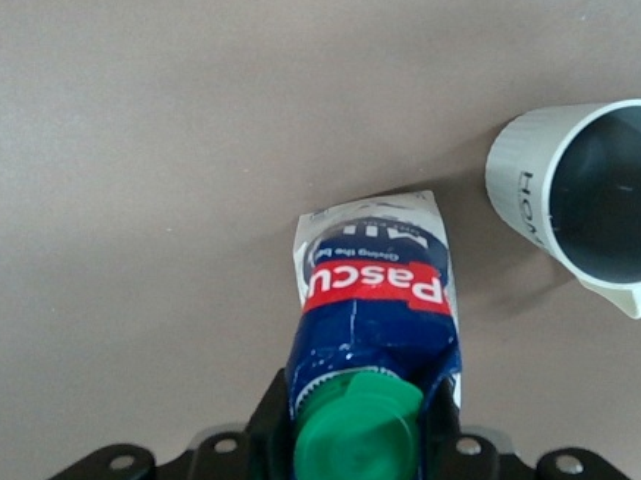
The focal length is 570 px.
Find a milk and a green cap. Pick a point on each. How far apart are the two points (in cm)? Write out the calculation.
Milk: pixel (370, 276), depth ≈ 16.4 cm
Green cap: pixel (354, 444), depth ≈ 12.6 cm
Offset in the image plane ≈ 3.3 cm
Depth offset = 16.4 - 12.6 = 3.8 cm
Distance = sqrt(offset in the image plane^2 + depth offset^2) = sqrt(3.3^2 + 3.8^2) = 5.0 cm
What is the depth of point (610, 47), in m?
0.328
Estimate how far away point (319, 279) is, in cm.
16.8
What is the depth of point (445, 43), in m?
0.316
